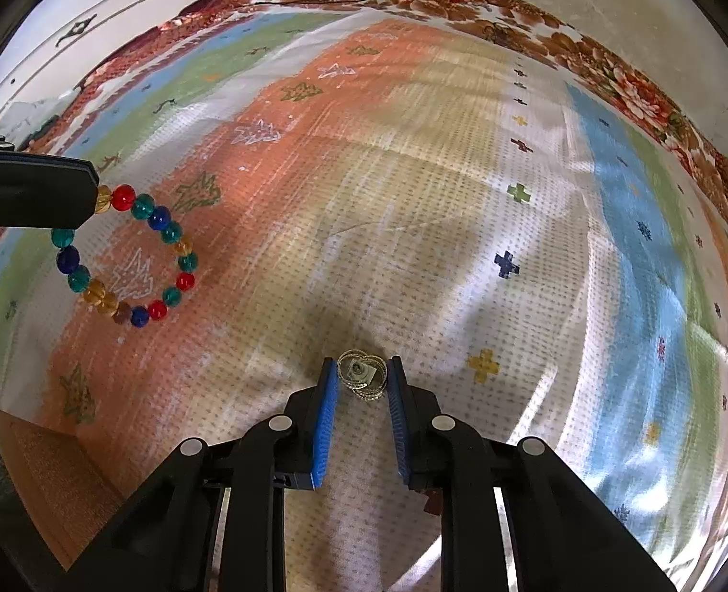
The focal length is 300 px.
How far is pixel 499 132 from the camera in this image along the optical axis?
0.193 m

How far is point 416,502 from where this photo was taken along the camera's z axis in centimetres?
9.4

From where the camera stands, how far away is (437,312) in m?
0.130

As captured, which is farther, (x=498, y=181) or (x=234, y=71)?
(x=234, y=71)

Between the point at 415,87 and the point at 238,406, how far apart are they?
0.919 ft

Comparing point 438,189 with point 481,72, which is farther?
point 481,72

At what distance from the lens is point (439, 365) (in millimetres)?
120

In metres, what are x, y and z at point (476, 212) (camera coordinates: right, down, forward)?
(0.064, -0.047, 0.154)

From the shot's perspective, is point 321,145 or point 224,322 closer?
point 224,322

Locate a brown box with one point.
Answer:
(38, 469)

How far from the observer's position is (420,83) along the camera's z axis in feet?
0.736

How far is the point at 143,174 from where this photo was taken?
164 millimetres

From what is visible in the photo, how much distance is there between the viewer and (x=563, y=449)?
0.102 m

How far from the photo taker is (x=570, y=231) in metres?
0.152

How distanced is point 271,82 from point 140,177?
0.156 metres

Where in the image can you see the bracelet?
(159,217)

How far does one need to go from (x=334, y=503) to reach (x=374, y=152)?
19.2 cm

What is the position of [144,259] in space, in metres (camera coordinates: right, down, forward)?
(-0.129, -0.022, 0.137)

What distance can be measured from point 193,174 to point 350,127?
11.6 cm
